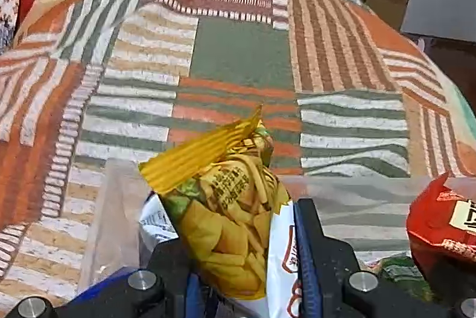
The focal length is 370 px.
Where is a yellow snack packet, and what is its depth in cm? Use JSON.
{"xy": [216, 186], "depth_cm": 8.7}
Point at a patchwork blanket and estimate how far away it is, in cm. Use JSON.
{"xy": [155, 47], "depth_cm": 38.3}
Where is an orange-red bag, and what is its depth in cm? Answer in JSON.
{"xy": [447, 224], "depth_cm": 13.9}
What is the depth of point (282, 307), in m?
0.086
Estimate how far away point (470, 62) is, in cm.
203.5
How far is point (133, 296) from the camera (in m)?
0.071
